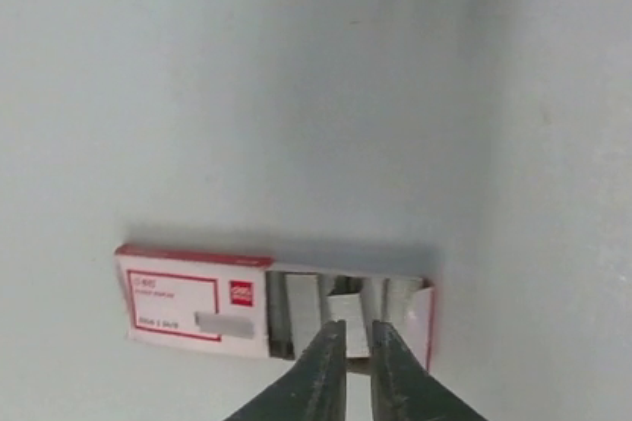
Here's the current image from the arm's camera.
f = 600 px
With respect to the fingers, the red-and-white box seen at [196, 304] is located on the left.
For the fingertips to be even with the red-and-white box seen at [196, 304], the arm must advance 0.054 metres.
